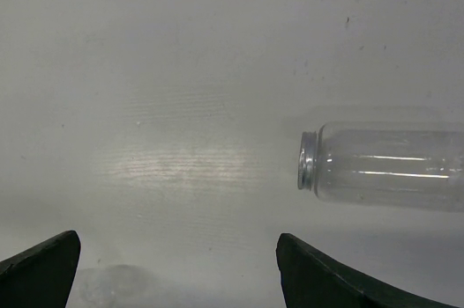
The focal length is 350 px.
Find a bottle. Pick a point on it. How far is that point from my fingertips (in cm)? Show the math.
Where the fingertips would meet: pixel (175, 240), depth ≈ 14.9 cm
Bottle: pixel (390, 164), depth ≈ 32.0 cm
Ahead = object depth - fingertip depth = 32.0 - 14.9 = 17.1 cm
Right of the fingertips ≈ 19.3 cm
Down from the fingertips ≈ -4.9 cm
Total distance = √(ahead² + right² + down²) = √(17.1² + 19.3² + (-4.9)²) = 26.2 cm
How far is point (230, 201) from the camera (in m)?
0.372
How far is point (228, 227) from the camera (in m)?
0.374
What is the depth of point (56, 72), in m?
0.442
